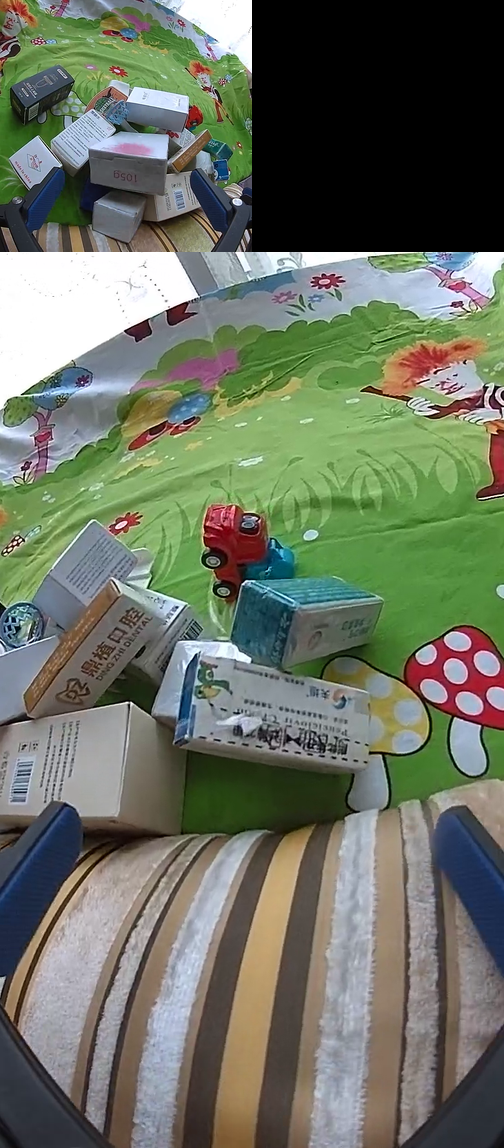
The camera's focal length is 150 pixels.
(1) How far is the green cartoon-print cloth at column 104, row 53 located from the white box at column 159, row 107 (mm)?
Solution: About 217 millimetres apart.
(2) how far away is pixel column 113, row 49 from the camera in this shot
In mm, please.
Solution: 341 millimetres.
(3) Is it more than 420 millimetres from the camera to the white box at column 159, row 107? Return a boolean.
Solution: False
